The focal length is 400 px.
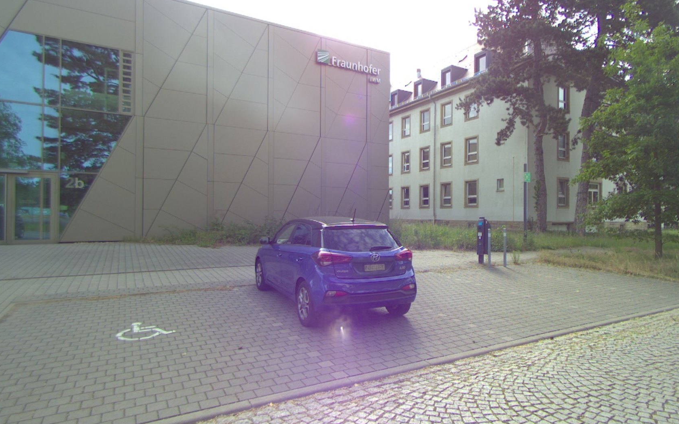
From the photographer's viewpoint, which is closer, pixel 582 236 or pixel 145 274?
pixel 145 274

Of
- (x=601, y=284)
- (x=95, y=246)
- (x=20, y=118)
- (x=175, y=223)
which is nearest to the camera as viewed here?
(x=601, y=284)

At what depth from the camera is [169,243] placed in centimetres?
1454

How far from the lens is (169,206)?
16958 millimetres

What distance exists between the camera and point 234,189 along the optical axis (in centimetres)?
1820

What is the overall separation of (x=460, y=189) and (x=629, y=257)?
21.8 metres

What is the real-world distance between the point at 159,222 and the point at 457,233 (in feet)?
40.3

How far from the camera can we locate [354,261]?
18.2ft

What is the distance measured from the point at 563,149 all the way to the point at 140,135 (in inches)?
1135

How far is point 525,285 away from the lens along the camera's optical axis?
28.1 feet

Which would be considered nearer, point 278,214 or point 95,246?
point 95,246

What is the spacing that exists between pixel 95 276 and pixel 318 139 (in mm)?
13192

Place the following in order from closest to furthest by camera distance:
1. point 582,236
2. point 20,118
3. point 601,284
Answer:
point 601,284 → point 582,236 → point 20,118

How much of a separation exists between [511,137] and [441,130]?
752cm

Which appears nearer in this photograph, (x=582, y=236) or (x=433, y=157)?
(x=582, y=236)

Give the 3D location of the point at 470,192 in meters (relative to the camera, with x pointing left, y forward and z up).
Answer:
(-12.74, 38.11, 1.87)

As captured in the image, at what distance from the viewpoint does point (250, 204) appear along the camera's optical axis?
18562 mm

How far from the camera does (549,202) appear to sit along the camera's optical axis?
95.4ft

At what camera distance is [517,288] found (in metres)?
8.23

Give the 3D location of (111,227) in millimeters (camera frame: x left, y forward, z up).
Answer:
(8931, 15994, -583)

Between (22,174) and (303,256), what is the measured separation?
14.3m

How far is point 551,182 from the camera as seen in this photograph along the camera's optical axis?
29.1 metres

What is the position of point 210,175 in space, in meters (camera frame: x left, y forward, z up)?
(5.63, 17.72, 1.53)
